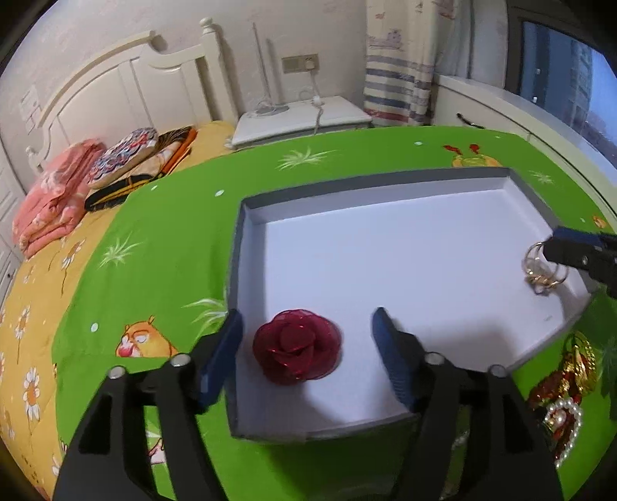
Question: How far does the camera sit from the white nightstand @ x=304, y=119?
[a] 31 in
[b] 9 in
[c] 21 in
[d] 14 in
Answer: a

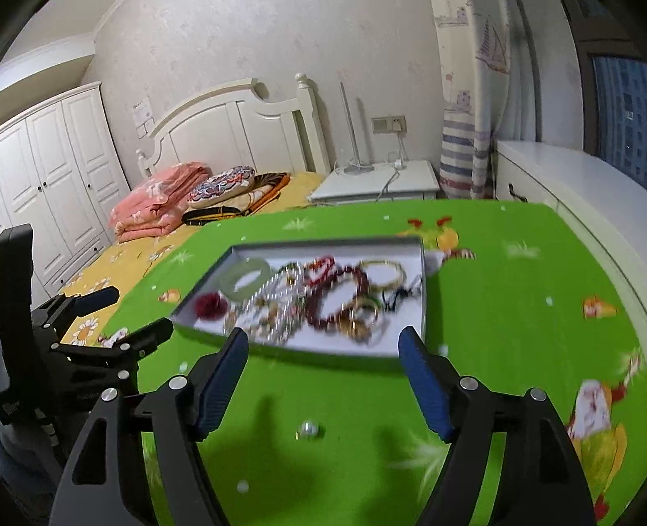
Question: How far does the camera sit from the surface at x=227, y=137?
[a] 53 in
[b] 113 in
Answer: a

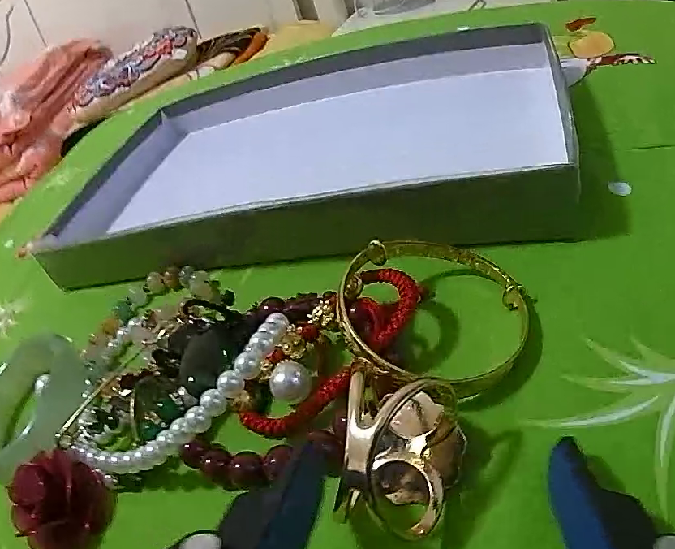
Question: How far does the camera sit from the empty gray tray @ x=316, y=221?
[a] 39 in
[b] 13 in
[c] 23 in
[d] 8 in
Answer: d

